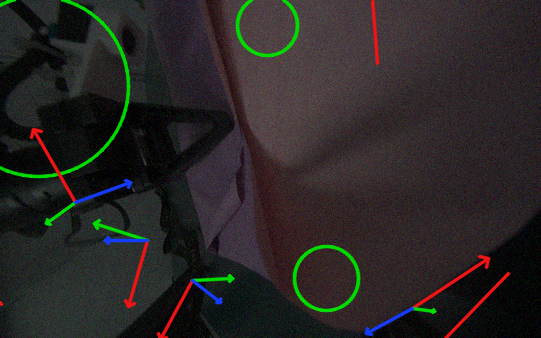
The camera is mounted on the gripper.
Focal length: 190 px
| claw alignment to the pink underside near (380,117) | Right by 1.7 inches, then up by 2.7 inches. |
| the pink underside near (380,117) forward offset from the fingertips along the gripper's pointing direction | 0.5 inches. |
